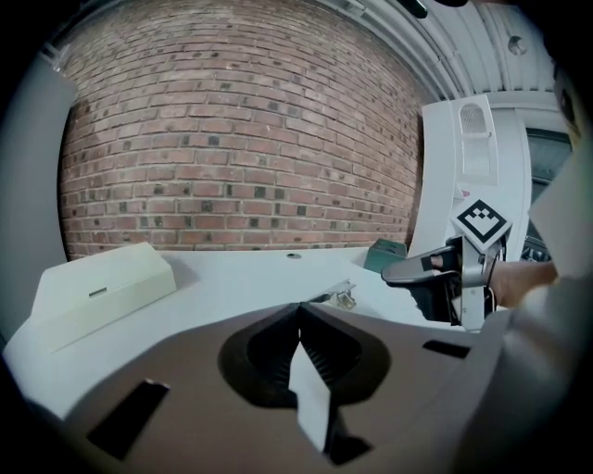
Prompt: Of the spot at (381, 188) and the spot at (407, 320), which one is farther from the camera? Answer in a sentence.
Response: It's the spot at (381, 188).

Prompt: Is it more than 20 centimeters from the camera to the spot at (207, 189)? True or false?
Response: True

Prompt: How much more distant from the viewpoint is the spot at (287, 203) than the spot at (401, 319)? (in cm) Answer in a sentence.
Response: I'd say 34 centimeters.

